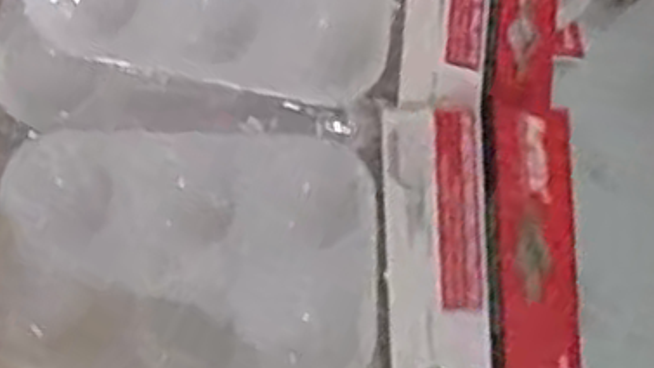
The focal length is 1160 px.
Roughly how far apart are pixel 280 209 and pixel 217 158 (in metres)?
0.027

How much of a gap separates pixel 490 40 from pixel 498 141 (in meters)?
0.044

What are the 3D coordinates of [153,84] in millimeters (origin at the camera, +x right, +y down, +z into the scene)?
(-58, -33, 383)

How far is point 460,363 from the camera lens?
0.395m

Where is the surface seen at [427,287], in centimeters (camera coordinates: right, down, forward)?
(3.3, 3.4, 39.6)

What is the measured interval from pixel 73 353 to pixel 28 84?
0.091 m

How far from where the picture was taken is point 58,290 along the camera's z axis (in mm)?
377

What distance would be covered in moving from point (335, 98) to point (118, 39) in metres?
0.076

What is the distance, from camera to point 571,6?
46.1 cm

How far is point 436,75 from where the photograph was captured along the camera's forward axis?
0.410 meters

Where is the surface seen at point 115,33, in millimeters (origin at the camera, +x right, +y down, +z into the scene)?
(-71, -50, 382)

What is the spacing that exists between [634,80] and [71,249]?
224 millimetres

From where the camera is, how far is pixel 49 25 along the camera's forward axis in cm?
37.7

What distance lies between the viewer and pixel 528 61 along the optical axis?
0.435 meters

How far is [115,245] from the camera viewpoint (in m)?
0.380

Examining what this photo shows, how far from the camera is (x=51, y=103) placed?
37.9cm

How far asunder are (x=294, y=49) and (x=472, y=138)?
68 millimetres

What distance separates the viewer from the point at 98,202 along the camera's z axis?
38.1cm
